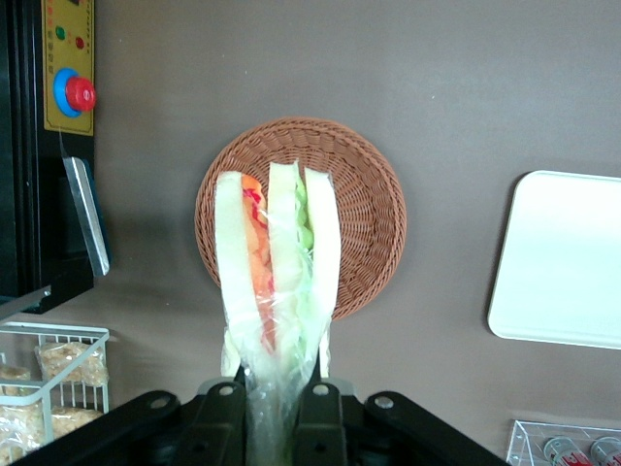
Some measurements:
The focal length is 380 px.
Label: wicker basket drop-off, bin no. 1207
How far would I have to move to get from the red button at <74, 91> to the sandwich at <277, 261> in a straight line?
Approximately 45.7 centimetres

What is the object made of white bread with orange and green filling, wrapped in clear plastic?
It is a sandwich.

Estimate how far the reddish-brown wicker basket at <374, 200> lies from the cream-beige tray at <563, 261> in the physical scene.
Approximately 30.9 centimetres

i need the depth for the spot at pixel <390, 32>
Approximately 51.0 centimetres

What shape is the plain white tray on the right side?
It is a rectangle with rounded corners.

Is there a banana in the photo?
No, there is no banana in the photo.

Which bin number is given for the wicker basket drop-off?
Bin no. 1207

